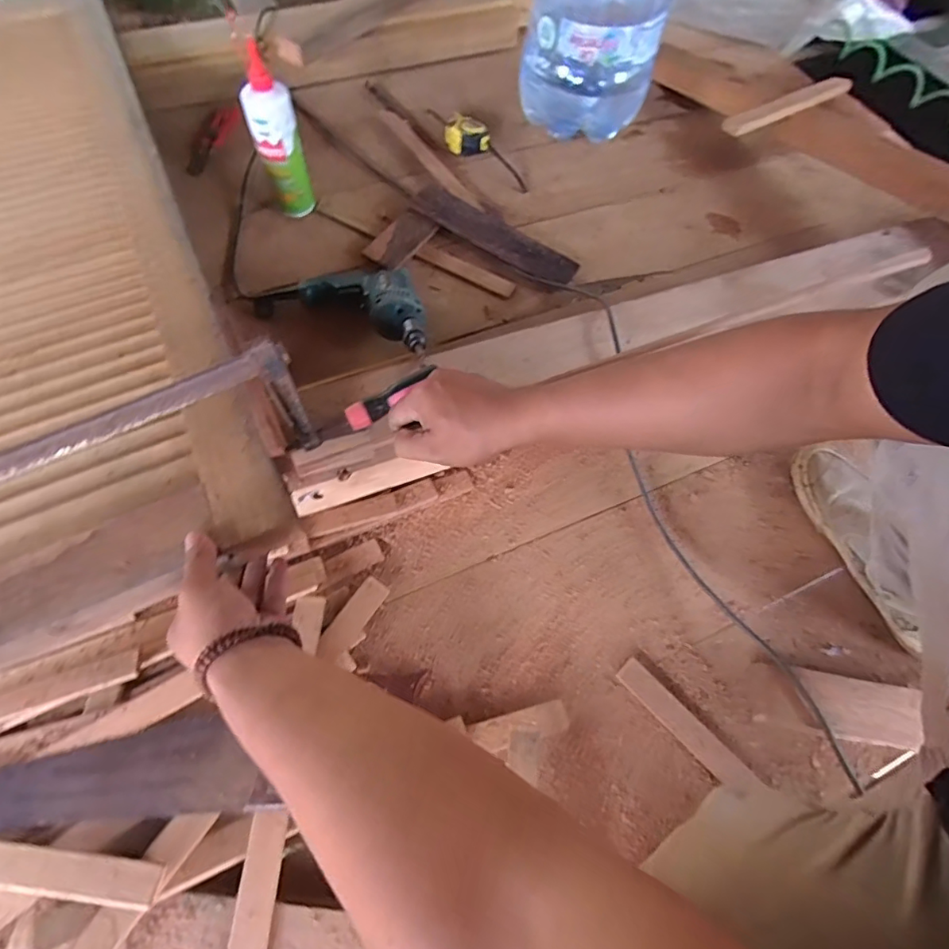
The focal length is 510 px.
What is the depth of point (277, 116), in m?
0.785
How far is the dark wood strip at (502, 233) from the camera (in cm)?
88.7
